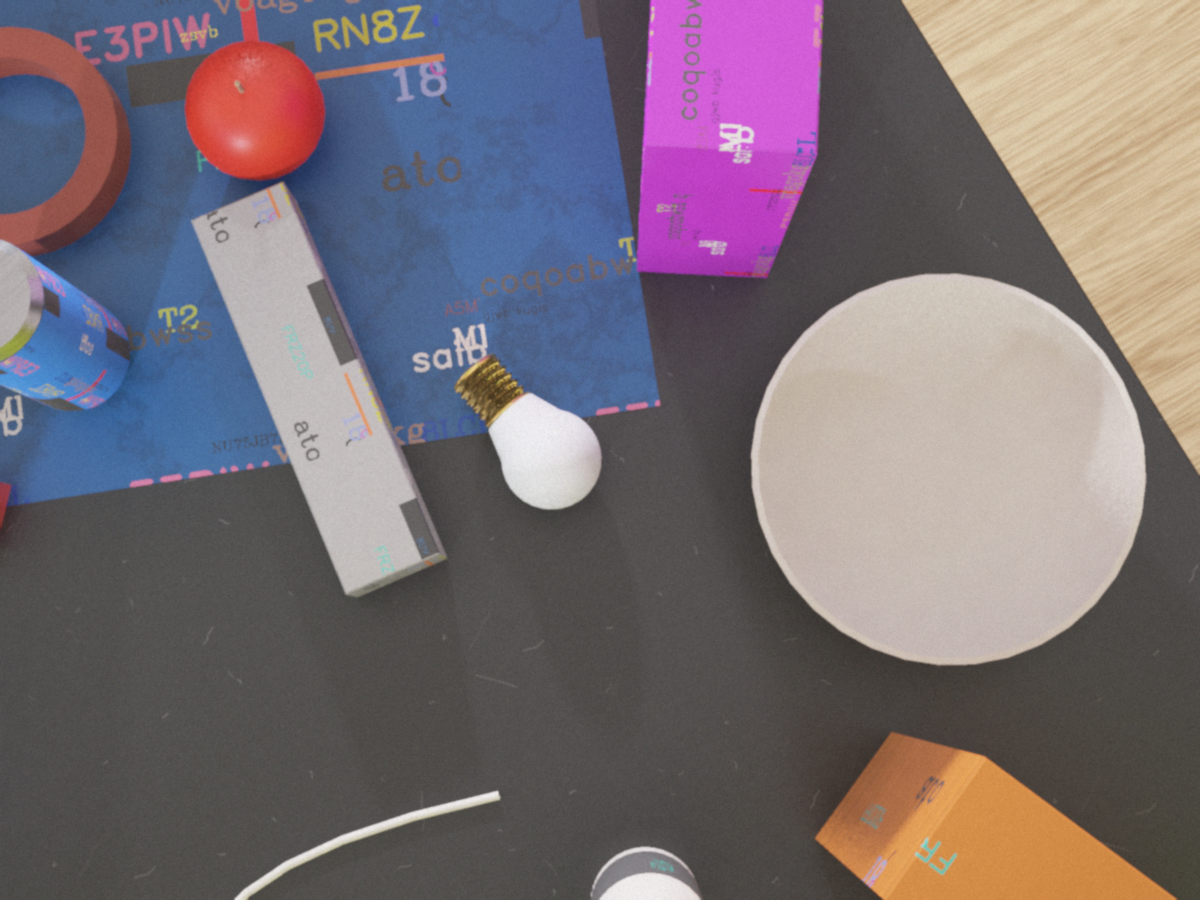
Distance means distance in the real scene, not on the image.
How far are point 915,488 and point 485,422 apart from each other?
203mm

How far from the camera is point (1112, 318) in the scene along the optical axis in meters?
1.77

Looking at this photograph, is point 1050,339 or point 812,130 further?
point 1050,339

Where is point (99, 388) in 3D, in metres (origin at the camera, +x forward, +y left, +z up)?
(0.793, 0.230, 0.028)

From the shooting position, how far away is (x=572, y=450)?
30.31 inches

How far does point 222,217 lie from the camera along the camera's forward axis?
31.13 inches

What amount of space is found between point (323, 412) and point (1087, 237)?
119.4 cm

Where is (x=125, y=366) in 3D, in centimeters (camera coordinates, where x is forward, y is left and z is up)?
(80.9, 22.2, 3.9)

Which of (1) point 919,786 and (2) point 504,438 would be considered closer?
(1) point 919,786

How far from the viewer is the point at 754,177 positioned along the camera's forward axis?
25.74 inches

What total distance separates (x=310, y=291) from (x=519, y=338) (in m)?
0.10

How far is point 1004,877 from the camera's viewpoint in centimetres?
59.2

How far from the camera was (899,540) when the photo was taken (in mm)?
803

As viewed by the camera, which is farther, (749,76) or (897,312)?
(897,312)

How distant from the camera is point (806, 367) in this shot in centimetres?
78.0

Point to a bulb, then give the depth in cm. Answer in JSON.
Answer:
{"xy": [532, 437], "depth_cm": 77.1}

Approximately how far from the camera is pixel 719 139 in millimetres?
620

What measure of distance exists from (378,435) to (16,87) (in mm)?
255
